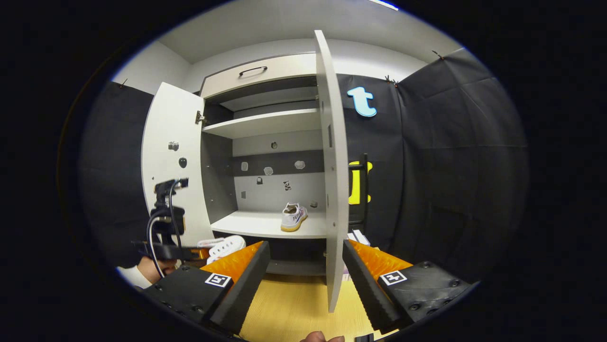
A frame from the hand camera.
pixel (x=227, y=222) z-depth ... 0.575 metres
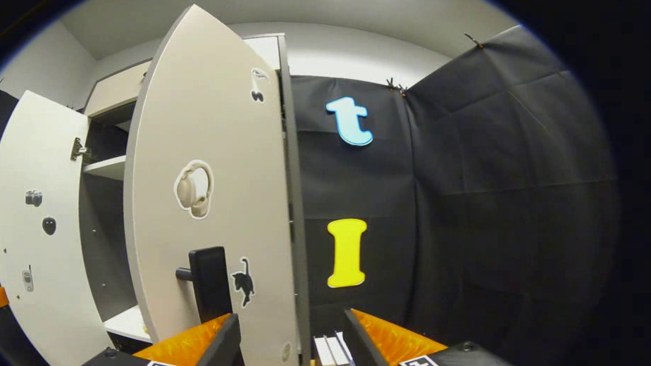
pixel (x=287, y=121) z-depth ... 0.380 metres
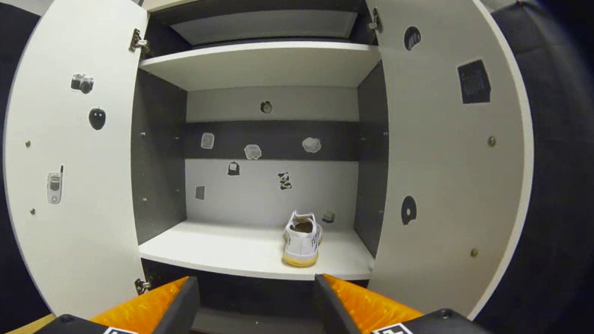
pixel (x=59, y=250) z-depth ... 0.182 metres
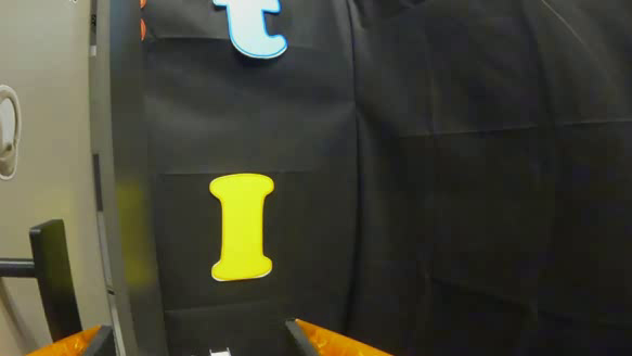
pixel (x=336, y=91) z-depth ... 1.047 metres
